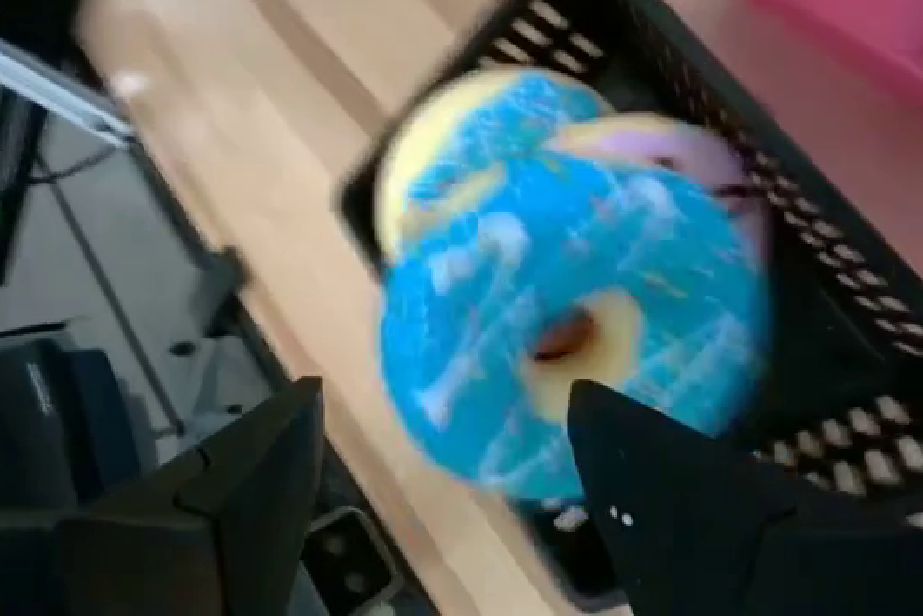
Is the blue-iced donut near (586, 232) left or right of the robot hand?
Right

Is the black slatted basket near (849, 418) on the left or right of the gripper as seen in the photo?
Right

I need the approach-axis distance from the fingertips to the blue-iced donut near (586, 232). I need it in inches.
0.3 inches

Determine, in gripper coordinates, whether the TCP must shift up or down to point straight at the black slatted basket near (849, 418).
Down

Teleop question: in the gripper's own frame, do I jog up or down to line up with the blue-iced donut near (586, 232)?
Up

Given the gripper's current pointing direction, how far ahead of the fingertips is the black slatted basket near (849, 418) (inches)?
1.5 inches

